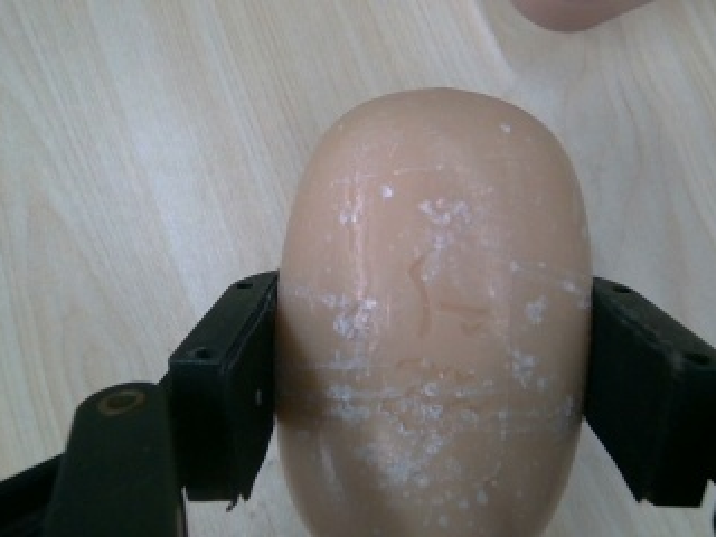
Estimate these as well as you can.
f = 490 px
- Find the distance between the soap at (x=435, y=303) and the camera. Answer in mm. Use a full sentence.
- The range from the camera to the soap at (x=435, y=303) is 72 millimeters.
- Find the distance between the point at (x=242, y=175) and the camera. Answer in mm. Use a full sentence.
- The range from the camera to the point at (x=242, y=175) is 159 millimeters.
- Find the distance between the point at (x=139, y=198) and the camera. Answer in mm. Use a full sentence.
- The range from the camera to the point at (x=139, y=198) is 160 millimeters.
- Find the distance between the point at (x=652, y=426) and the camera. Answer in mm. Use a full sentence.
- The range from the camera to the point at (x=652, y=426) is 67 millimeters.
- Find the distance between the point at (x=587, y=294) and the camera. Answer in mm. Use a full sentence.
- The range from the camera to the point at (x=587, y=294) is 81 millimeters.
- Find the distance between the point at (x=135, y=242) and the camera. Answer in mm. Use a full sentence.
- The range from the camera to the point at (x=135, y=242) is 159 millimeters.
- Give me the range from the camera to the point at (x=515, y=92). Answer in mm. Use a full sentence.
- In camera coordinates, the point at (x=515, y=92) has a depth of 155 millimeters.
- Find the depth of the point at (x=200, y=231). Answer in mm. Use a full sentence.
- The point at (x=200, y=231) has a depth from the camera of 158 millimeters.
